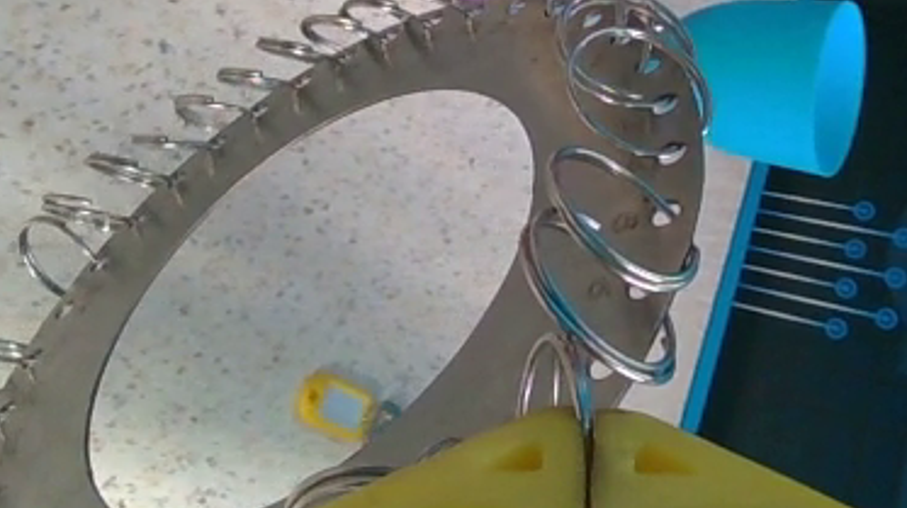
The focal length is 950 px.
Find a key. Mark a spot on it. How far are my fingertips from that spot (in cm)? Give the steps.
Where the fingertips would meet: at (589, 462), depth ~ 9.3 cm
Key: at (339, 399), depth ~ 41.7 cm
Forward = object depth - fingertip depth = 41.7 - 9.3 = 32.4 cm
Right of the fingertips ~ -10.6 cm
Down from the fingertips ~ 9.1 cm
Straight-line distance = sqrt(forward**2 + right**2 + down**2) = sqrt(32.4**2 + (-10.6)**2 + 9.1**2) = 35.3 cm
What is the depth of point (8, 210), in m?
0.28
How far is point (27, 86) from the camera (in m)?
0.28
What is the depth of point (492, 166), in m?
0.50
